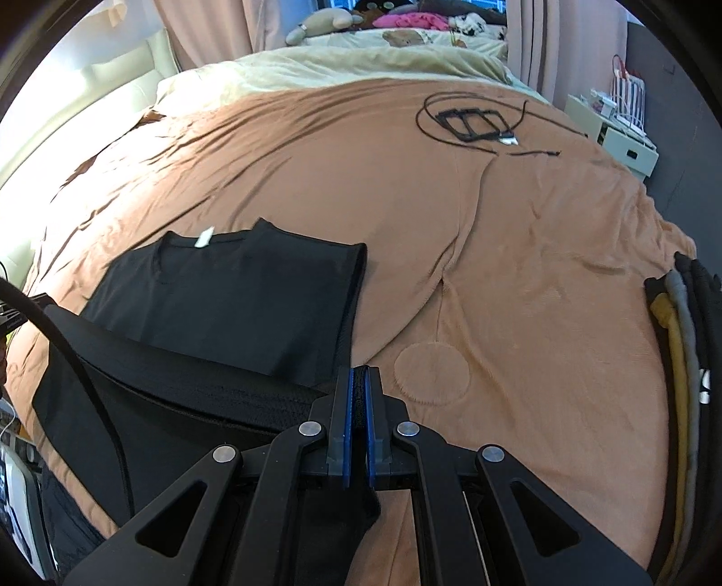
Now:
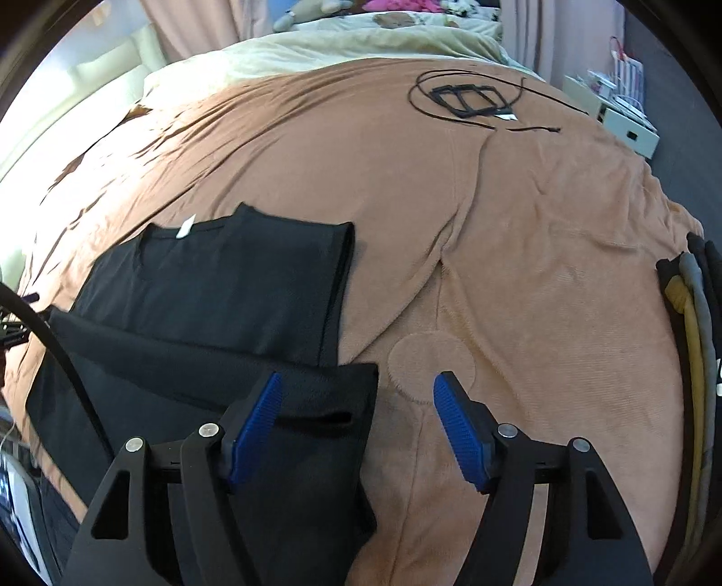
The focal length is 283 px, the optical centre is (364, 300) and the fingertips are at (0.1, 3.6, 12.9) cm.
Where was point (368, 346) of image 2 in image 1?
[378, 352]
